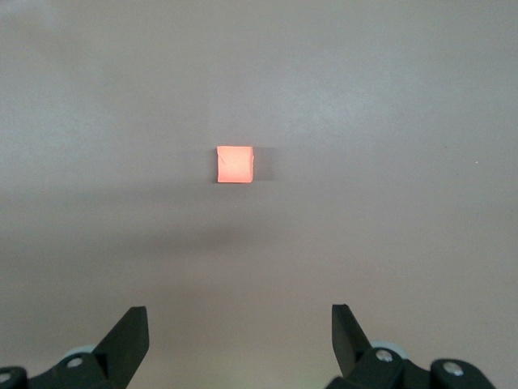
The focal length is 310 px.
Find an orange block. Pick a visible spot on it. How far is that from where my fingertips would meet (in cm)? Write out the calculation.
Where the fingertips would meet: pixel (240, 309), depth ≈ 16.4 cm
Orange block: pixel (235, 158), depth ≈ 55.6 cm
Ahead = object depth − fingertip depth = 55.6 − 16.4 = 39.2 cm
Right of the fingertips ≈ -3.5 cm
Down from the fingertips ≈ -12.6 cm
Distance = √(ahead² + right² + down²) = √(39.2² + (-3.5)² + (-12.6)²) = 41.3 cm
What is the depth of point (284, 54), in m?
0.564
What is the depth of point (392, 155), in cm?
58.9
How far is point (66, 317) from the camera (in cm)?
68.0
